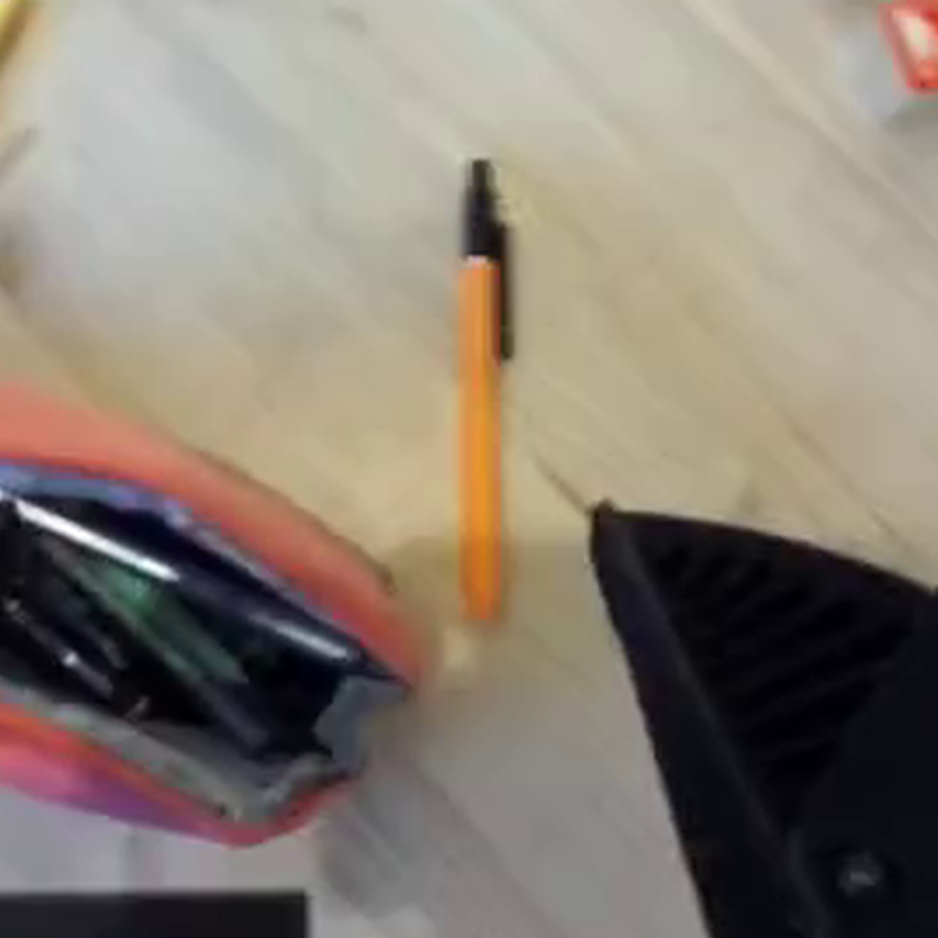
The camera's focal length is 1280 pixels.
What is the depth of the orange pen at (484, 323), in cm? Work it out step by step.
Actual size ≈ 14.5 cm
Opposite edges: (484, 162), (484, 621)
Size in pixels = 621 - 162 = 459 px
Distance from the camera = focal length * actual size / size in pixels = 1280 * 14.5 / 459 = 40.4 cm
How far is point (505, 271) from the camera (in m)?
0.405
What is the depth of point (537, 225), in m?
0.411
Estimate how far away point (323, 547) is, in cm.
34.3
